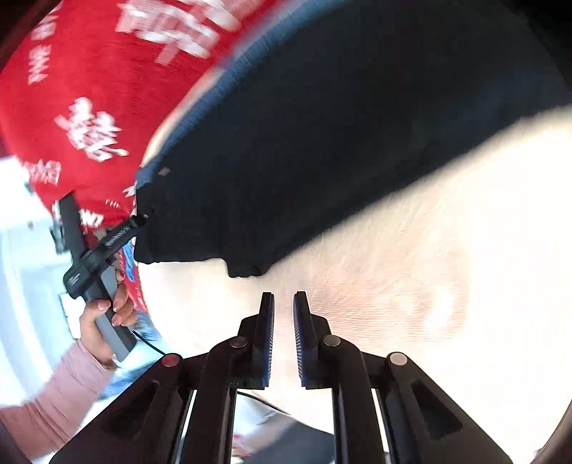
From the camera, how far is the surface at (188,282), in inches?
11.6 inches.
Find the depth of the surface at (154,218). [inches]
13.3 inches.
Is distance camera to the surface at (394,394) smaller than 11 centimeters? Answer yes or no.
Yes.
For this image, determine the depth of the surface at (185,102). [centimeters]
28.8 centimeters.
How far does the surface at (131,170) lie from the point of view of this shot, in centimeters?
49.6 centimeters.
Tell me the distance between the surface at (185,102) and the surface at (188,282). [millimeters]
293 millimeters.
